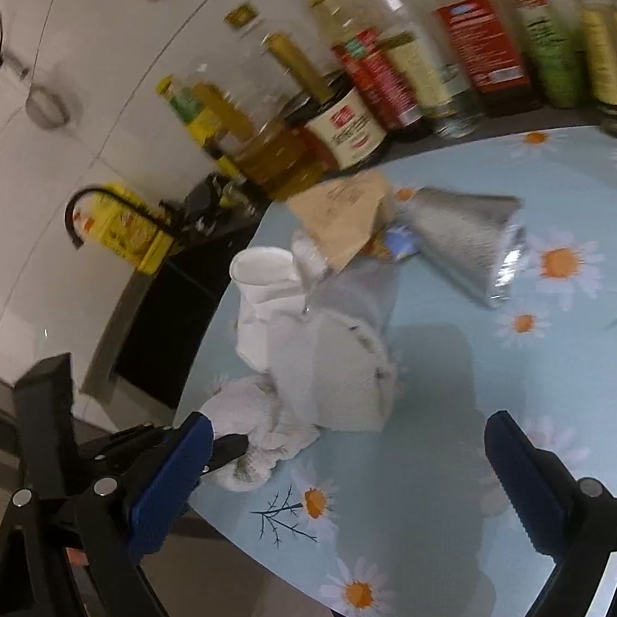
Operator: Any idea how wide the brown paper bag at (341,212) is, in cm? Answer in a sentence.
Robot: The span of the brown paper bag at (341,212) from edge to edge is 8.0 centimetres.
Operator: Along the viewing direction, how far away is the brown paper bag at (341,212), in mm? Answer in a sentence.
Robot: The brown paper bag at (341,212) lies at roughly 274 millimetres from the camera.
